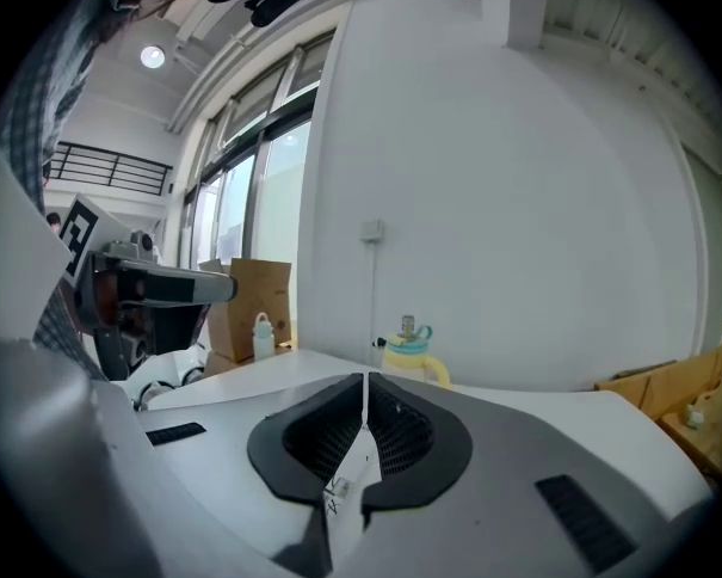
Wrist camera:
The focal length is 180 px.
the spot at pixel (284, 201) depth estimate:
53 inches
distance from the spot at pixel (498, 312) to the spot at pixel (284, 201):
62 inches
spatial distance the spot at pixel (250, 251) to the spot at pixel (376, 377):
70 inches
